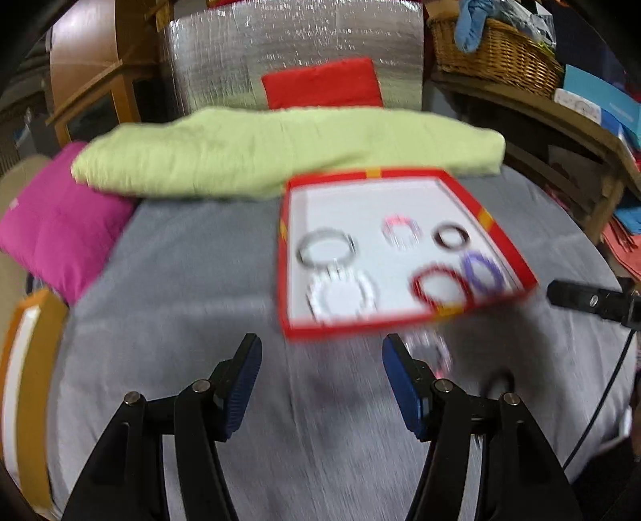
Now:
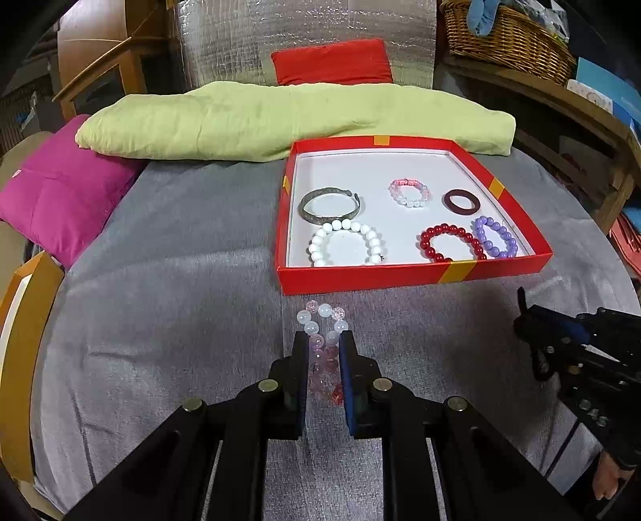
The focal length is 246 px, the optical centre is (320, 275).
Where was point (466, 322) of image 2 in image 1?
[453, 359]
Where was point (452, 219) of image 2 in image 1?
[441, 256]
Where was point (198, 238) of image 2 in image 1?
[203, 283]
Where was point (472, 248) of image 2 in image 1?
[460, 286]
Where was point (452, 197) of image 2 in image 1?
[441, 233]
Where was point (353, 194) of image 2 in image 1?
[346, 235]
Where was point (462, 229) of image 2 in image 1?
[451, 267]
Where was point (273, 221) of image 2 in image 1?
[272, 266]
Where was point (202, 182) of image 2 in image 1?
[201, 221]
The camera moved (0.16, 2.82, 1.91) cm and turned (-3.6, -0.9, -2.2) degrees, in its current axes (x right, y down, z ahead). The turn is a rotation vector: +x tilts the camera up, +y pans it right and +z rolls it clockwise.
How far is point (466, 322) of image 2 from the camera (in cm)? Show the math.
In image 1: (453, 359)
Lens distortion: too large to triangulate
Depth by eye ≈ 15.8 cm
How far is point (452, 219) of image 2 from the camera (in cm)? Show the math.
In image 1: (441, 256)
Lens distortion: too large to triangulate
Depth by eye ≈ 22.8 cm
